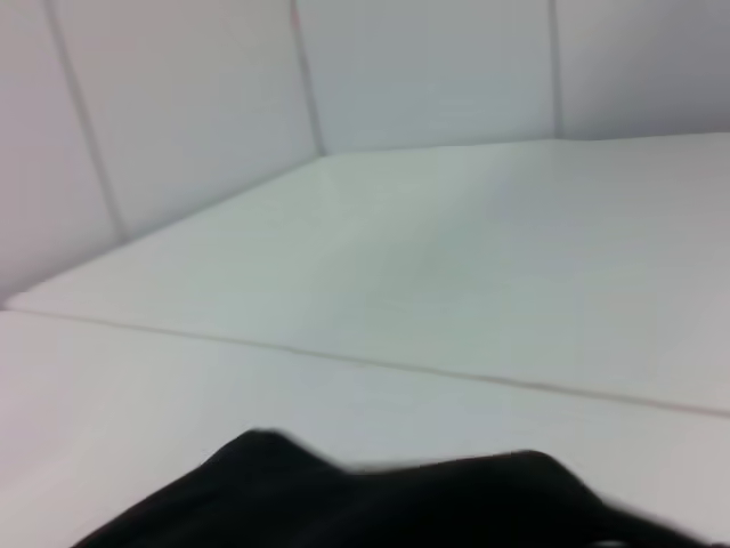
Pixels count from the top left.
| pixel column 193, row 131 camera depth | 96.0 cm |
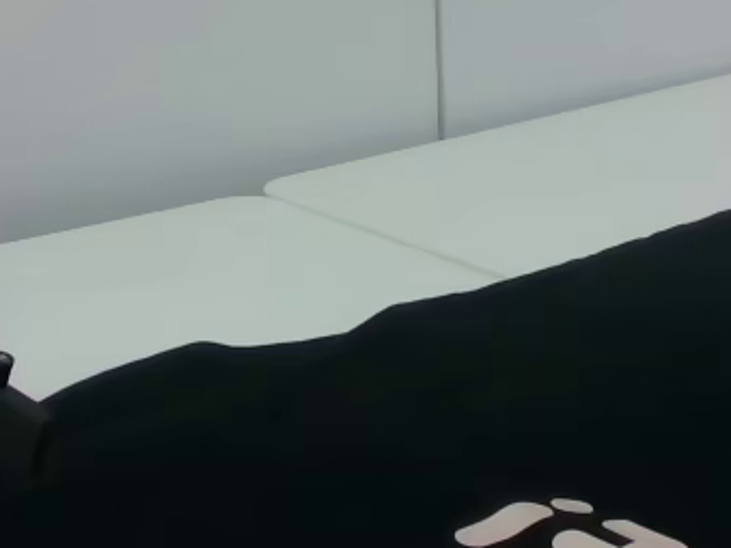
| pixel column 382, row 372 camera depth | 55.8 cm |
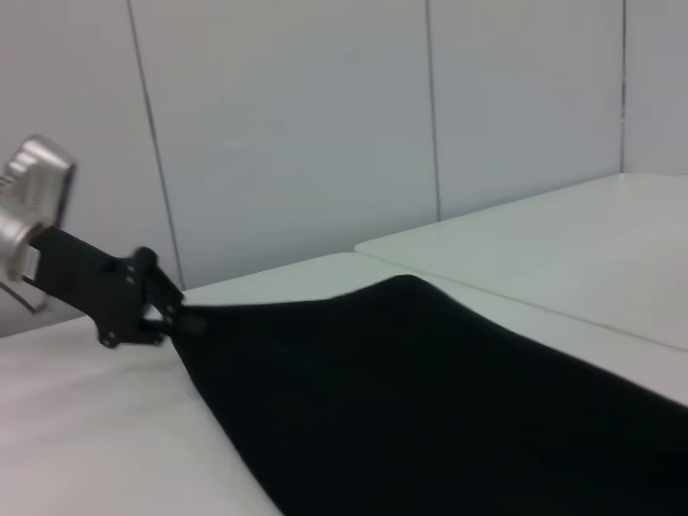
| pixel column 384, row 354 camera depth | 52.7 cm |
